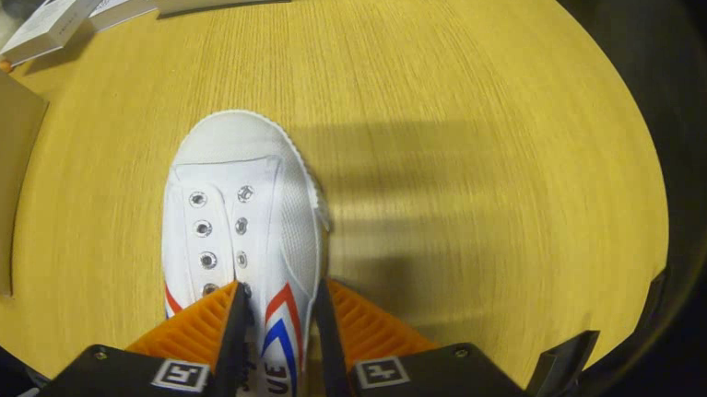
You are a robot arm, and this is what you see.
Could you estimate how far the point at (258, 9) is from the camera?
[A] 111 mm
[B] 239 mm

[B]

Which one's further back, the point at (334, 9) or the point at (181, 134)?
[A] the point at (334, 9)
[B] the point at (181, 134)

[A]

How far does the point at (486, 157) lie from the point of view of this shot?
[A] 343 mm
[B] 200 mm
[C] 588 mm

[B]

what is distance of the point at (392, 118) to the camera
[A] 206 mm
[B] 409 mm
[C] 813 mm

[A]

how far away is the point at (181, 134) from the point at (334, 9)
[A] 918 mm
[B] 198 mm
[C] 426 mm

[B]

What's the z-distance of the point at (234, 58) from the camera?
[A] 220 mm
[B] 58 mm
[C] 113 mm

[A]

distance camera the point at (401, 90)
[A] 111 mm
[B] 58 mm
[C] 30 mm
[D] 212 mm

[D]

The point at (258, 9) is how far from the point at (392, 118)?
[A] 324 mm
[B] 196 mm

[B]

